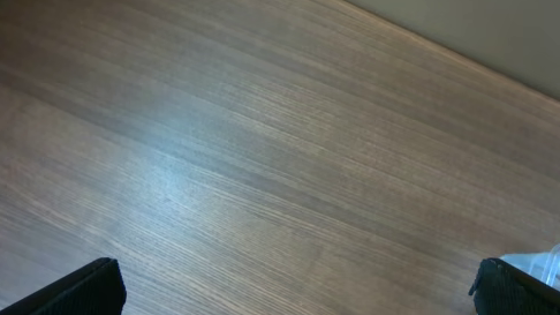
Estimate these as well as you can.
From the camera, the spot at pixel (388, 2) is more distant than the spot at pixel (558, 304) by 36.3 centimeters.
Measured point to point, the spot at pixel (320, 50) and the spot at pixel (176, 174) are 22.2 centimeters apart.
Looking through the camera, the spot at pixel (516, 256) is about 39.2 centimeters away.
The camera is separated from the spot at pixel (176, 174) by 41.5 centimeters.
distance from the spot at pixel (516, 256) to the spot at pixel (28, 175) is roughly 53.4 centimeters
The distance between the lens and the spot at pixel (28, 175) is 41.5 centimeters.
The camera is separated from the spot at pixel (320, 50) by 44.8 centimeters.
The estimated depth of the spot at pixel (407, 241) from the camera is 39.9 centimeters.
